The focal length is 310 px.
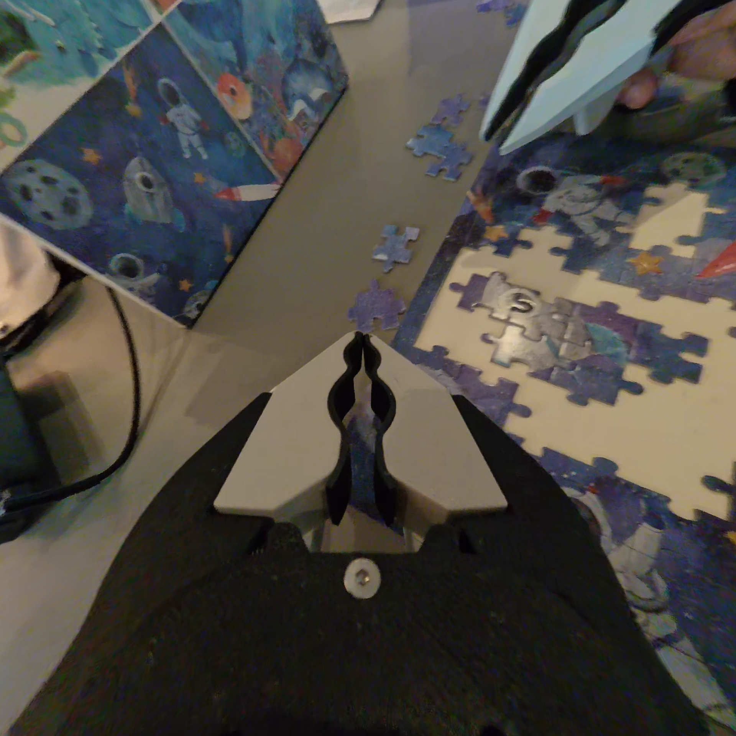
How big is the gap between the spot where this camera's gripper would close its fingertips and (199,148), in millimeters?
188

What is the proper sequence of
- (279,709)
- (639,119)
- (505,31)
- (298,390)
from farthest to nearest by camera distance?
(505,31), (639,119), (298,390), (279,709)

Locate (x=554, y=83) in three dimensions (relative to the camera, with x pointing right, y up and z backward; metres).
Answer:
(0.088, 0.134, -0.146)

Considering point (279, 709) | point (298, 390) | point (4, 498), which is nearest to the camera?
point (279, 709)

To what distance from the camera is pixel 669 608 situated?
0.404ft

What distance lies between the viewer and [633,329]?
16.8 centimetres

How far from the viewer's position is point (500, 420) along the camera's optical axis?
162 millimetres

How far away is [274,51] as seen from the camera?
0.243 meters

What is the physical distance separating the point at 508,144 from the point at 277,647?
21.4 centimetres

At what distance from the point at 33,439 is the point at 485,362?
0.269 metres

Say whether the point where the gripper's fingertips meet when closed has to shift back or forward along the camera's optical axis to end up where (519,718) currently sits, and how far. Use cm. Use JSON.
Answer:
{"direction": "back", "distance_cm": 11.5}

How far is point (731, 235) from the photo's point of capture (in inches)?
6.99

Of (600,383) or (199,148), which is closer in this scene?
(600,383)

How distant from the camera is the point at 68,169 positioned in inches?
6.40

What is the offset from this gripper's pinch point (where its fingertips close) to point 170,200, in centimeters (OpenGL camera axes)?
(-12.9, 9.5, -4.9)

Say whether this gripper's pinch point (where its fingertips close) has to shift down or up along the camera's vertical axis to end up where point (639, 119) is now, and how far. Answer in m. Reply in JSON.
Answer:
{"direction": "up", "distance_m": 0.167}

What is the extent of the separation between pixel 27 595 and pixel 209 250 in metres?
0.232

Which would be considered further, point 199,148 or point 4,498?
point 199,148

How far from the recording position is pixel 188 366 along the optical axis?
214mm

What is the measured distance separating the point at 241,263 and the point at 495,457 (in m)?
0.237

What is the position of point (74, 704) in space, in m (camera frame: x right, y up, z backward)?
(-0.038, -0.044, -0.040)

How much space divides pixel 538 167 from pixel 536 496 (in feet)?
0.822

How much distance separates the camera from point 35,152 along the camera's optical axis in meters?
0.152

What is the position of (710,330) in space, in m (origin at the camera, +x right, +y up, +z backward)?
(0.178, 0.020, -0.161)

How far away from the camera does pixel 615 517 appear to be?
138 mm

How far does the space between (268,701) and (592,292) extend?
220 mm

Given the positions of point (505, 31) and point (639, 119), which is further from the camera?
point (505, 31)
